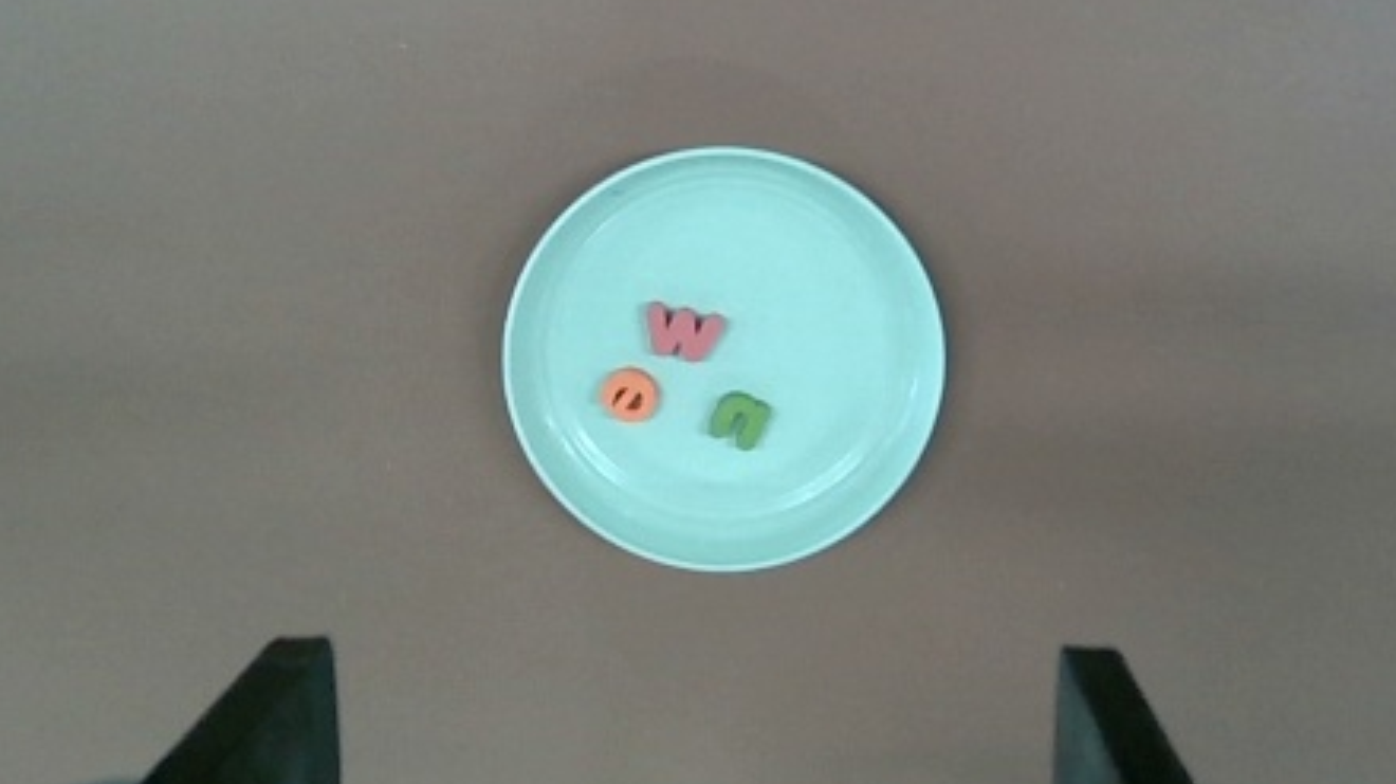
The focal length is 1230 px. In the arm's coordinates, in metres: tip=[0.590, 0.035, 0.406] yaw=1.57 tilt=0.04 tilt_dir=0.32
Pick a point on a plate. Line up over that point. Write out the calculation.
Plate: at (785, 420)
Going straight down, the gripper lands at: (745, 224)
Error right in the image ≈ 0.017 m
Error up in the image ≈ -0.094 m
Image right, in the arm's axes = (cos(yaw), sin(yaw)) = (cos(1.57), sin(1.57)) = (0.001, 1.000)
Image up, in the arm's axes = (-sin(yaw), cos(yaw)) = (-1.000, 0.001)
Move = error right × image right + error up × image up = 0.017 × (0.001, 1.000) + (-0.094) × (-1.000, 0.001) = (0.094, 0.017) m
Target = tip + move = (0.590, 0.035) + (0.094, 0.017) = (0.684, 0.052) m
Length of the move = √(0.094² + 0.017²) = 0.096 m
Lined up before moving (within 0.02 m)? 0.096 ≥ 0.02, so no
